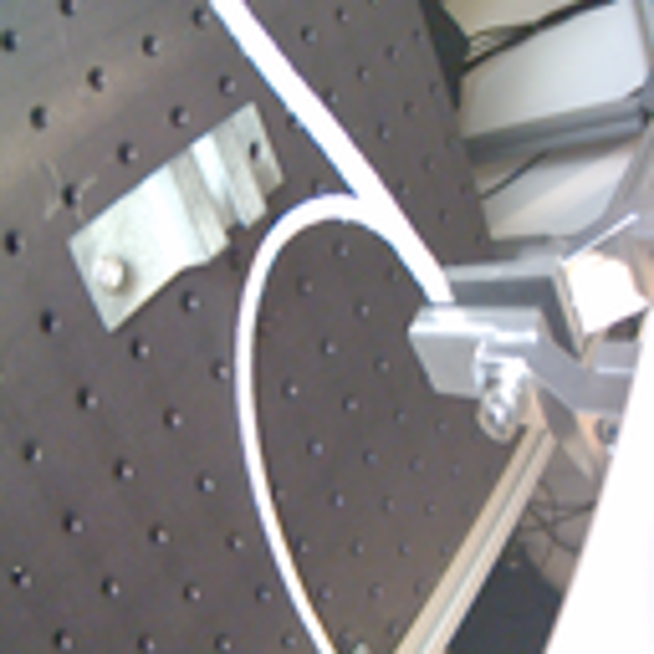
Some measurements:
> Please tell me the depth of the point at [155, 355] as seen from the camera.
It's roughly 0.194 meters from the lens.
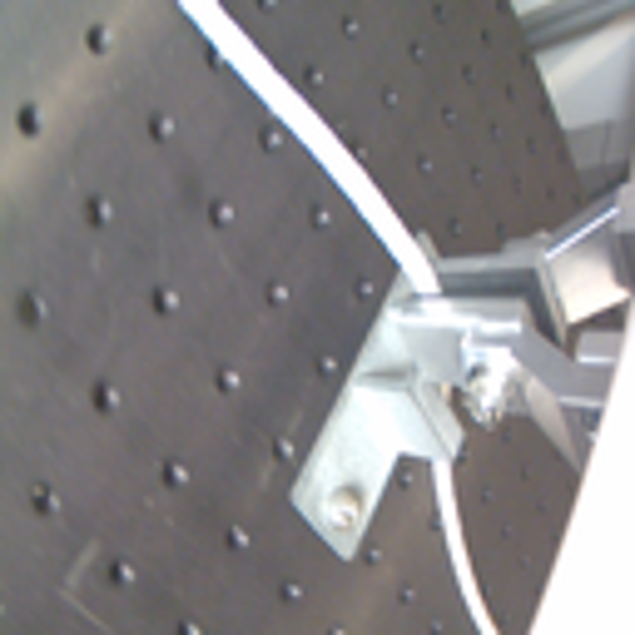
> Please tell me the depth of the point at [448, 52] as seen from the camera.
It's roughly 0.202 meters from the lens.
